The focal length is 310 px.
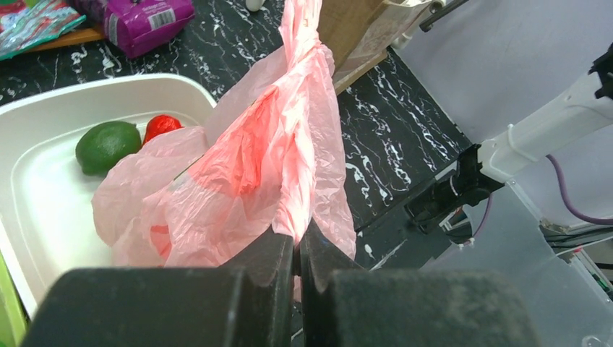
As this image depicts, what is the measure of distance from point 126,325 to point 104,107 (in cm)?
48.3

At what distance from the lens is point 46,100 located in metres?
0.369

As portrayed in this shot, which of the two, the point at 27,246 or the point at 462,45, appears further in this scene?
the point at 462,45

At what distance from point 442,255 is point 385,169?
0.201m

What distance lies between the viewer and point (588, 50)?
2.010 feet

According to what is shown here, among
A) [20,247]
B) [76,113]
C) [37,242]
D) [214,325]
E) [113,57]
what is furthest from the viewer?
[113,57]

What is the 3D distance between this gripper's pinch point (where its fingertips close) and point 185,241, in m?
0.067

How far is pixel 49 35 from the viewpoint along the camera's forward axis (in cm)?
44.5

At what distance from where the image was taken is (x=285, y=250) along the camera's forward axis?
93 mm

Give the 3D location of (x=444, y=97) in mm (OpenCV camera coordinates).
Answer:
(402, -219, 867)

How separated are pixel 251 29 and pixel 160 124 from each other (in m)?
0.354

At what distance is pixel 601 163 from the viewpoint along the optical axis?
2.194ft

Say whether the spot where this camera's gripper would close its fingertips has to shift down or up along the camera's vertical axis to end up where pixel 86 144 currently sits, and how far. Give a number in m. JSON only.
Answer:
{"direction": "up", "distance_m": 0.058}

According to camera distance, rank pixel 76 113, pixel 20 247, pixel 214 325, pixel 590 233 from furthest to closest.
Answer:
pixel 590 233 → pixel 76 113 → pixel 20 247 → pixel 214 325

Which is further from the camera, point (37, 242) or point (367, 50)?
point (367, 50)

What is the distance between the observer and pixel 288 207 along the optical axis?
0.114 metres

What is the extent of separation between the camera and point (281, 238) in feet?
0.331

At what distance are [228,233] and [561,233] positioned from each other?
2.904 ft

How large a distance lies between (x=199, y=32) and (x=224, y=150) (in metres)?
0.552

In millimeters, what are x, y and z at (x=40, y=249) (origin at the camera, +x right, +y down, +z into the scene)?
(-299, 84, 355)

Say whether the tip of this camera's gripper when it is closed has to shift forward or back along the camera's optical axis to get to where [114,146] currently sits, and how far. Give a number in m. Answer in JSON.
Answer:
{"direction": "forward", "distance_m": 0.246}

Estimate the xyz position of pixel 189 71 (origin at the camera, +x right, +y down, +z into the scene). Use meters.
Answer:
(-0.202, -0.189, 0.562)

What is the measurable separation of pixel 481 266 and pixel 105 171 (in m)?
0.693

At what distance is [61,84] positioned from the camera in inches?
18.20

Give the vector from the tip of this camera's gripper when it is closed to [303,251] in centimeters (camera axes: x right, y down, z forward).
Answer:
(0.3, 0.4, -5.9)

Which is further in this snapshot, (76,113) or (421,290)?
(76,113)

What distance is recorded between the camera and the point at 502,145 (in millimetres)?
492
